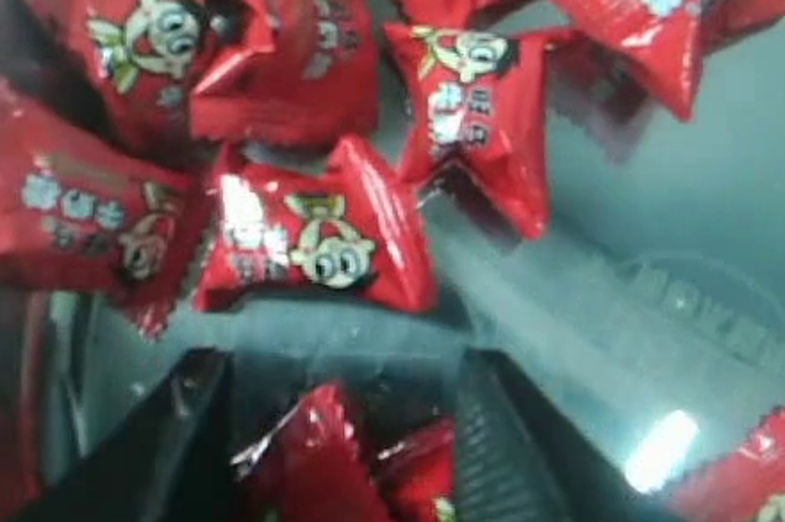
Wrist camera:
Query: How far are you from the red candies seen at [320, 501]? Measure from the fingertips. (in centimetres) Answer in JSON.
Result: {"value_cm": 1.2}
